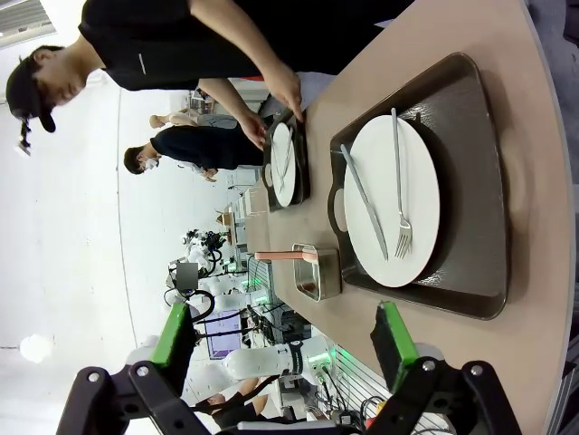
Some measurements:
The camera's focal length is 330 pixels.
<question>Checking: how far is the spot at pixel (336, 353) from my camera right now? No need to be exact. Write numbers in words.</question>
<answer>one hundred twelve centimetres</answer>
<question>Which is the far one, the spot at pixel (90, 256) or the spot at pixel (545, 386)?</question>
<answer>the spot at pixel (90, 256)</answer>
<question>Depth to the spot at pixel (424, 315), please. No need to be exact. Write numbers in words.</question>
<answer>forty-four centimetres</answer>
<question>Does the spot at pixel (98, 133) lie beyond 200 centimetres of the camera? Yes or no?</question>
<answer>yes</answer>
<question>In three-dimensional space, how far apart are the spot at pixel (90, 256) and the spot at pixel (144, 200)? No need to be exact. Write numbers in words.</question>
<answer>one hundred two centimetres</answer>
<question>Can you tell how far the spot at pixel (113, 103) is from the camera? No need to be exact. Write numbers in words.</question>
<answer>three hundred sixty-five centimetres</answer>
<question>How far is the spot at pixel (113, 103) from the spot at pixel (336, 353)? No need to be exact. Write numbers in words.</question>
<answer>four hundred nine centimetres</answer>
